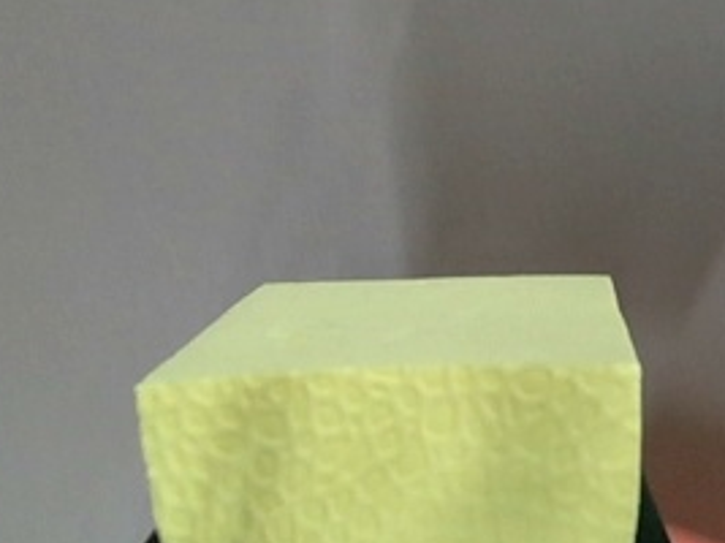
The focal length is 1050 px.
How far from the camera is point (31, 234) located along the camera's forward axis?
0.844 ft

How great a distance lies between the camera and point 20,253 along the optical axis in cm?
25.9

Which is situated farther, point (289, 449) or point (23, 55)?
point (23, 55)

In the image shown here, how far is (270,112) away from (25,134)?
58 millimetres

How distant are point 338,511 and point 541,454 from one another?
2.5 cm

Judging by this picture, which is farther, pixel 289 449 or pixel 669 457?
pixel 669 457

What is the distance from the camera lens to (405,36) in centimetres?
22.4

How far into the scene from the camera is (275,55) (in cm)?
23.1

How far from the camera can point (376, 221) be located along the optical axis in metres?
0.239

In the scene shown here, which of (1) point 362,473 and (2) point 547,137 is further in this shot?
(2) point 547,137

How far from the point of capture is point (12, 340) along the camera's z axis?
0.877ft

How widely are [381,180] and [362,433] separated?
11.7 centimetres

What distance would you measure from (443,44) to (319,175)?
0.135ft

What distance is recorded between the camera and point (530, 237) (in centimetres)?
23.3

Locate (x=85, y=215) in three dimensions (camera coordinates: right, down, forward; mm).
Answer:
(-64, -14, 253)

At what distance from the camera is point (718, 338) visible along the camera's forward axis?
0.759 ft

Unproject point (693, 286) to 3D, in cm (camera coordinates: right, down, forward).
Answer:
(7.3, 0.3, 22.9)
